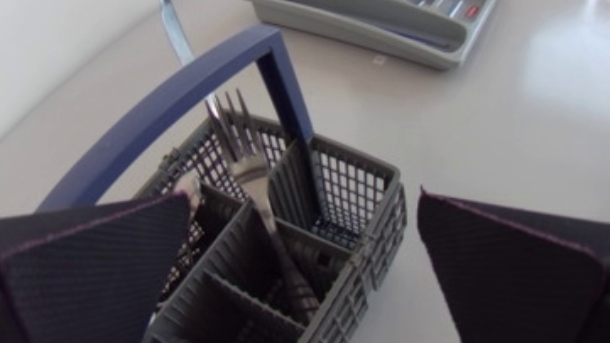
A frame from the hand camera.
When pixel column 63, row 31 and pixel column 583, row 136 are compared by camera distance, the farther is pixel column 63, row 31.
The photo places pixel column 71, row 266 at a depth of six centimetres.
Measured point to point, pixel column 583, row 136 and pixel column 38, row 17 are eighty-two centimetres apart.
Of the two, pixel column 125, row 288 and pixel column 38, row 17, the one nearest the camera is pixel column 125, row 288.
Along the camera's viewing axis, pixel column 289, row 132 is twenty-five centimetres out.
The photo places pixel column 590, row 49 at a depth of forty-three centimetres.
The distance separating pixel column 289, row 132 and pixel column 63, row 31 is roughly fifty-six centimetres.
